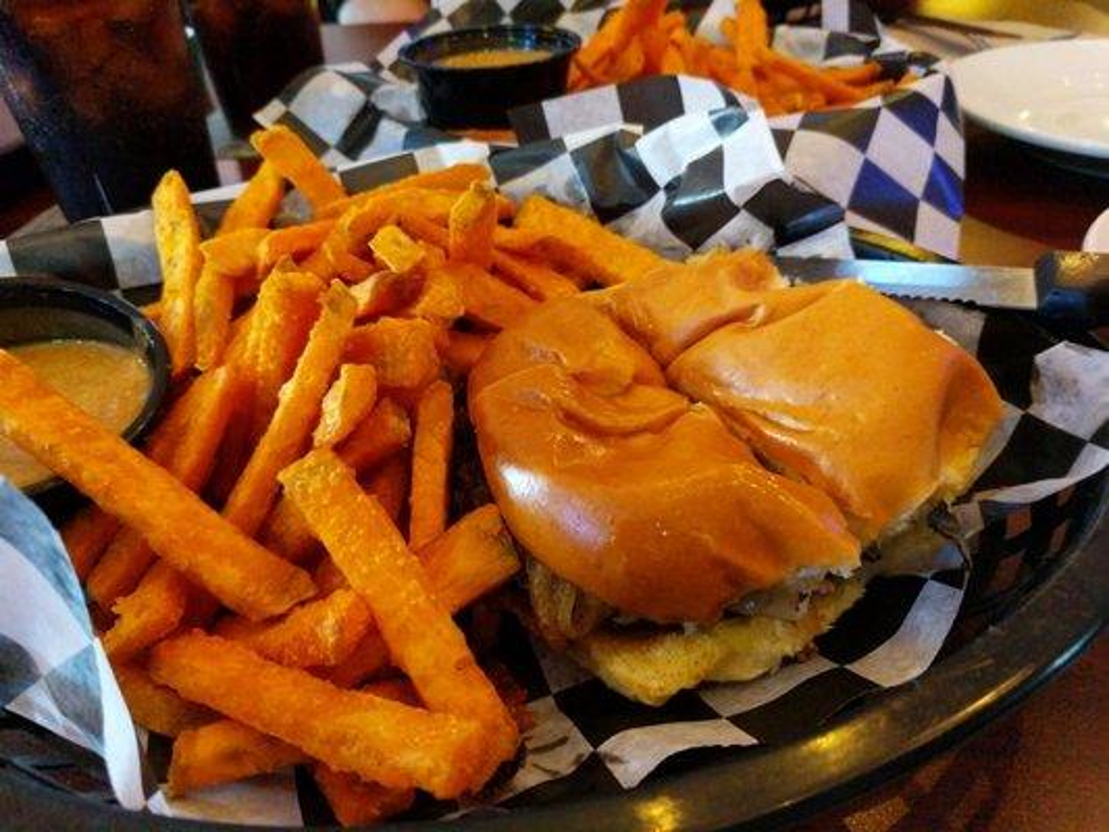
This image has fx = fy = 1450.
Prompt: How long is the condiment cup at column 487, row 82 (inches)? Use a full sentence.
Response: Judging from the image, the condiment cup at column 487, row 82 is about 2.5 inches long.

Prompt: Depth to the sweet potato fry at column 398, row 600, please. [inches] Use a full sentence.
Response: The sweet potato fry at column 398, row 600 appears at a camera distance of 11.8 inches.

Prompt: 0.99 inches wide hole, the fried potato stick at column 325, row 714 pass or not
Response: yes

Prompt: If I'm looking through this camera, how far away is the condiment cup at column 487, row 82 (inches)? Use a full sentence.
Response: The estimated depth of the condiment cup at column 487, row 82 from the camera is 22.1 inches.

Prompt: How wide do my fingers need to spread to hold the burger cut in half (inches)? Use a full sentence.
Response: To grasp the burger cut in half, the gripper must open about 4.3 inches.

